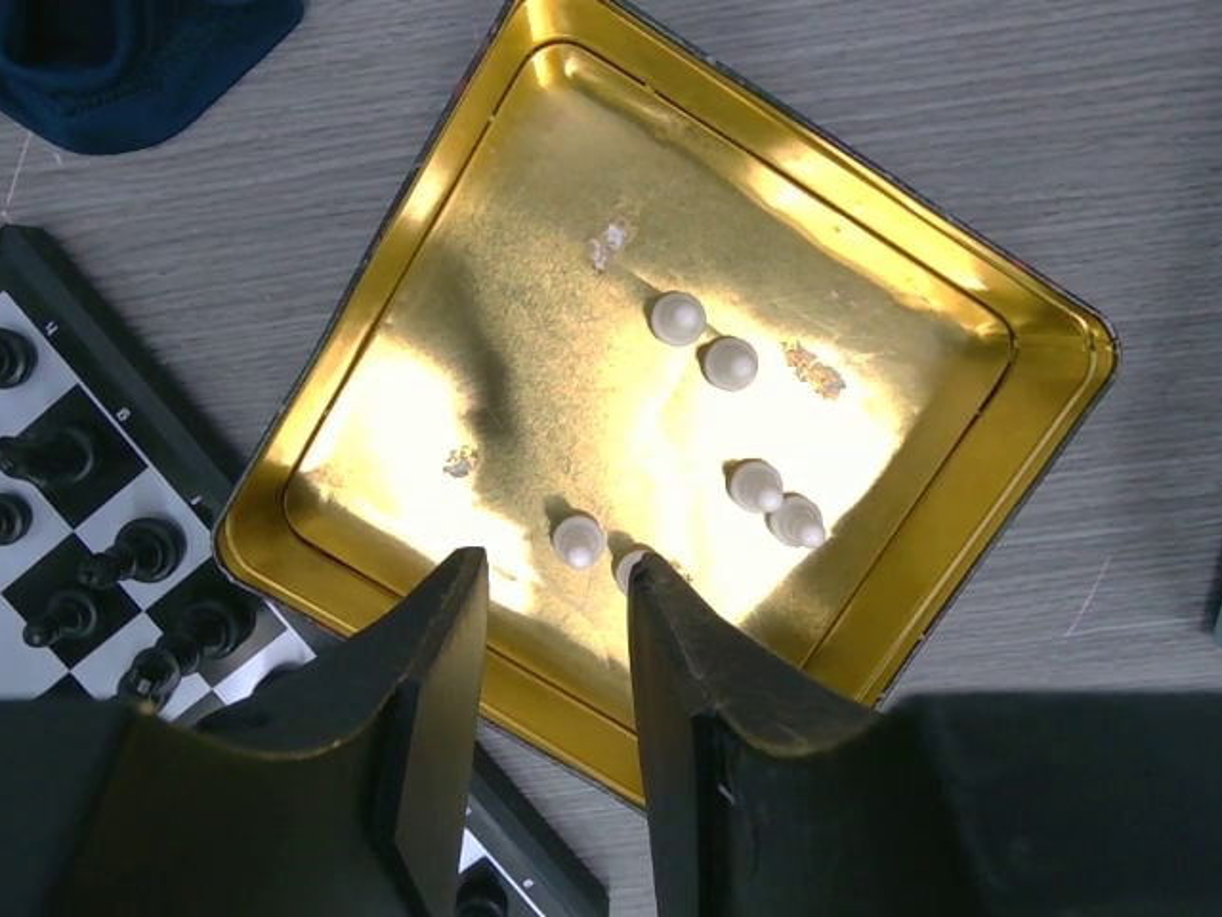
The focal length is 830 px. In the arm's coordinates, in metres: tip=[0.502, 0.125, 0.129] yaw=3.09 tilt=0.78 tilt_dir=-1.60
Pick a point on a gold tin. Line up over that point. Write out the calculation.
Gold tin: at (1087, 354)
Where the gripper would land: (564, 494)
Gap right in the image ≈ 0.132 m
Gap up in the image ≈ 0.041 m
Image right, in the arm's axes = (cos(yaw), sin(yaw)) = (cos(3.09), sin(3.09)) = (-0.999, 0.052)
Image up, in the arm's axes = (-sin(yaw), cos(yaw)) = (-0.052, -0.999)
Move = gap right × image right + gap up × image up = 0.132 × (-0.999, 0.052) + 0.041 × (-0.052, -0.999) = (-0.134, -0.034) m
Goal = tip + move = (0.502, 0.125) + (-0.134, -0.034) = (0.368, 0.091) m
Distance to move = √((-0.134)² + (-0.034)²) = 0.138 m
Lined up before the move (within 0.02 m)? 0.138 ≥ 0.02, so no
